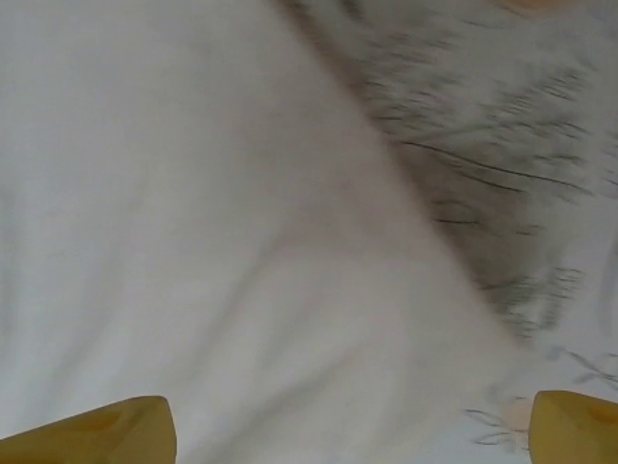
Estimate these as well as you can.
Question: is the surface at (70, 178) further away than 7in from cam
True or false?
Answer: True.

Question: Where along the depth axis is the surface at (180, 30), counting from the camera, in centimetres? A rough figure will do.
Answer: Maybe 19cm.

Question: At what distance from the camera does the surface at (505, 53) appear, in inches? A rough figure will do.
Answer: About 6in.

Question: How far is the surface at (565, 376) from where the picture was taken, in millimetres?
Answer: The camera is 147mm from the surface at (565, 376).

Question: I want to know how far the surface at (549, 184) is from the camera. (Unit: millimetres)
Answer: Approximately 148mm.

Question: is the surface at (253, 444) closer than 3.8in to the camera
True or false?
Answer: False.

